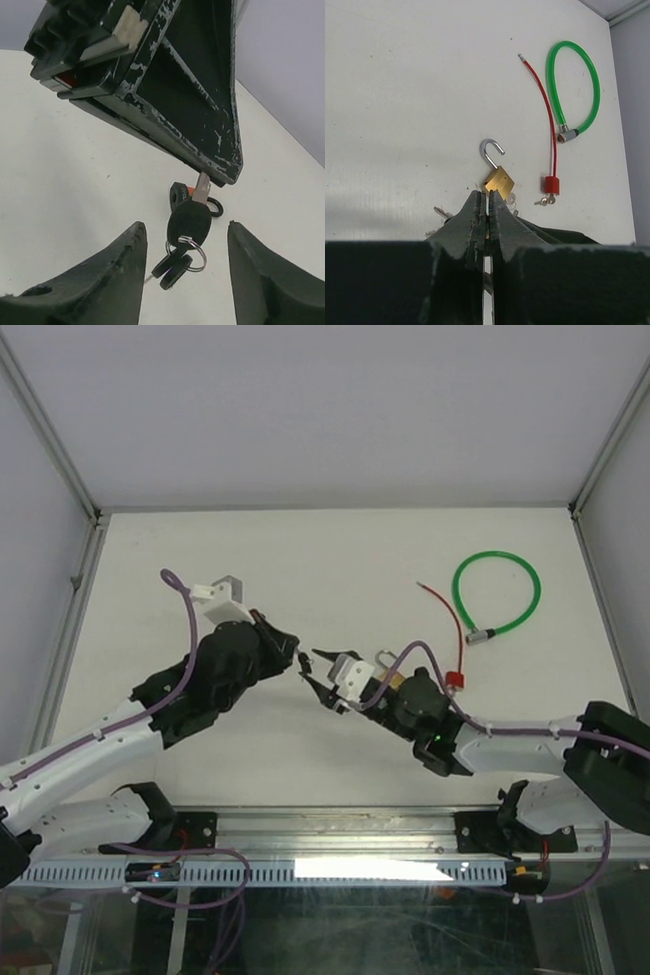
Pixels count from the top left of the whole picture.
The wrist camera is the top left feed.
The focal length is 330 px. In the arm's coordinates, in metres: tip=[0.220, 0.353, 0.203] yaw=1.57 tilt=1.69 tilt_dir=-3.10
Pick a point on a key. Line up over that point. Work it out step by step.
Key: pixel (190, 225)
Where the gripper would land: (181, 241)
Gap right in the picture ~ 0.003 m
Gap up in the picture ~ 0.007 m
Picture right, in the arm's axes = (cos(yaw), sin(yaw)) = (cos(1.57), sin(1.57)) = (0.001, 1.000)
Picture up, in the arm's axes = (-sin(yaw), cos(yaw)) = (-1.000, 0.001)
Move = gap right * picture right + gap up * picture up = 0.003 * (0.001, 1.000) + 0.007 * (-1.000, 0.001) = (-0.007, 0.003) m
Target = tip + move = (0.220, 0.353) + (-0.007, 0.003) = (0.213, 0.356) m
Distance to move = sqrt((-0.007)**2 + 0.003**2) = 0.008 m
Lined up before moving (within 0.02 m)? 0.008 < 0.02, so yes
